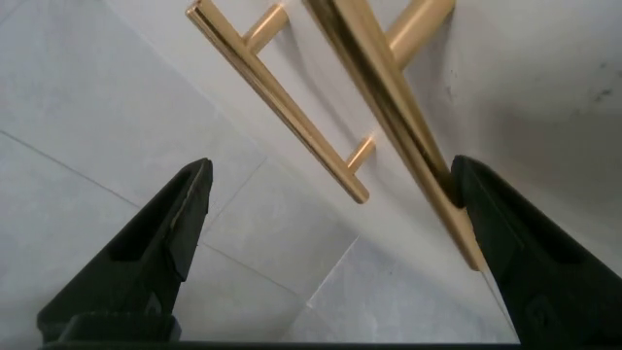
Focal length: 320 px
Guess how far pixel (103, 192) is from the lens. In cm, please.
Looks like 48.3 cm.
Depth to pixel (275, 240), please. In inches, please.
Close to 27.7 in.
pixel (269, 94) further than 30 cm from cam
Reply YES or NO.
NO.
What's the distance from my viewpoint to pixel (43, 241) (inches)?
Estimated at 18.2 in.
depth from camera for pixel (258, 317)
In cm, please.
It's roughly 75.2 cm from the lens.
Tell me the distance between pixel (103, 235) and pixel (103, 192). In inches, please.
The distance is about 2.9 in.
